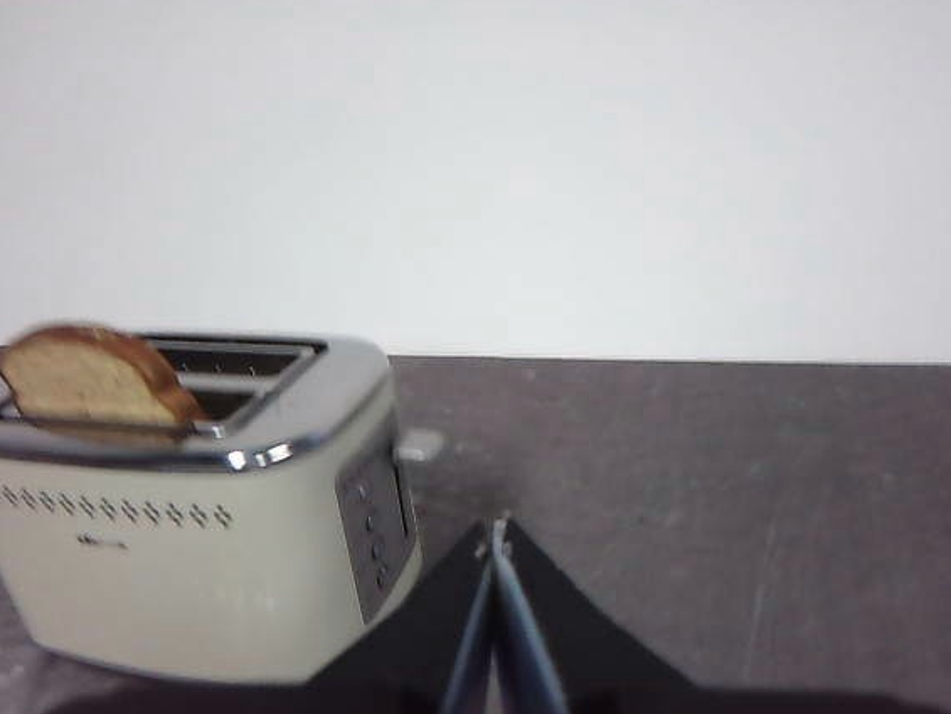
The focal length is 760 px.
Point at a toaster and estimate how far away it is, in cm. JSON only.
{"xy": [233, 546], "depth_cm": 39.1}
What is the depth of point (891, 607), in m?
0.49
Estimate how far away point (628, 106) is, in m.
0.70
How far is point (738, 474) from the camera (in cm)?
62.5
